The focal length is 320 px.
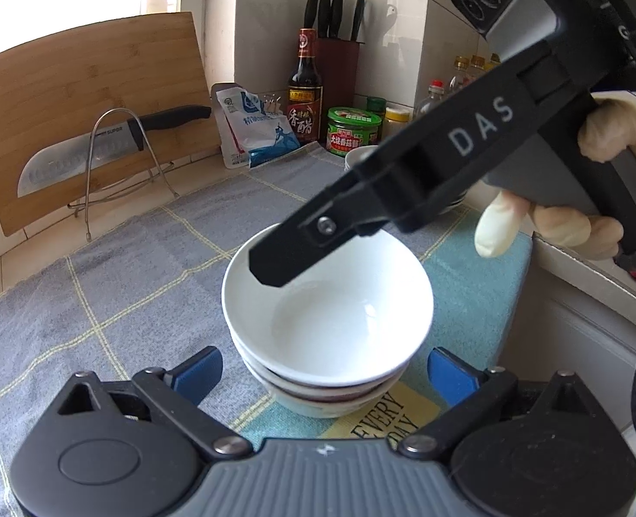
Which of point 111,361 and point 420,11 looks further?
point 420,11

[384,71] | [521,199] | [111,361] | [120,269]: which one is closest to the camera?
[521,199]

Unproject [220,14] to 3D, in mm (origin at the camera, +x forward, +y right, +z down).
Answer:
(479, -194, -480)

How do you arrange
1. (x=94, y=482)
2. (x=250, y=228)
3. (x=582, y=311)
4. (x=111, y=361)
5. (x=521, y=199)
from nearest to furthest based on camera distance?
(x=94, y=482)
(x=521, y=199)
(x=111, y=361)
(x=250, y=228)
(x=582, y=311)

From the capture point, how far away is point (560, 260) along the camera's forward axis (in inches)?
16.67

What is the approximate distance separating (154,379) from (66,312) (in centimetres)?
25.4

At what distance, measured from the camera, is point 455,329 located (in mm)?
267

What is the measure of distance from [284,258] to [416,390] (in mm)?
166

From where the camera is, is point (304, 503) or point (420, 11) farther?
point (420, 11)

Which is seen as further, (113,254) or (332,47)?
(332,47)

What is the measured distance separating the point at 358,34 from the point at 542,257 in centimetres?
58.9

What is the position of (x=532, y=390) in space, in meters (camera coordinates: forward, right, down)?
(0.080, 0.068, 0.041)

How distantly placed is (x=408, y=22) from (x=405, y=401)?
0.663 meters

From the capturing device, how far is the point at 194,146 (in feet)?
1.456

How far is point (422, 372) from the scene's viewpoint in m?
0.229

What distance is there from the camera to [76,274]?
0.956ft

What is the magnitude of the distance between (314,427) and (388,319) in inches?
3.52

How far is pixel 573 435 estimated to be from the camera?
48 mm

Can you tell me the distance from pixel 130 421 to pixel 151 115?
0.426 m

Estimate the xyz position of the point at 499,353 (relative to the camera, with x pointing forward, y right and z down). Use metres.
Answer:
(0.251, 0.165, 0.085)

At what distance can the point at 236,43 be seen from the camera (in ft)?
1.633

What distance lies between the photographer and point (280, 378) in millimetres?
135

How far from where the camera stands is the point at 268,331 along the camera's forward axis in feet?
0.562
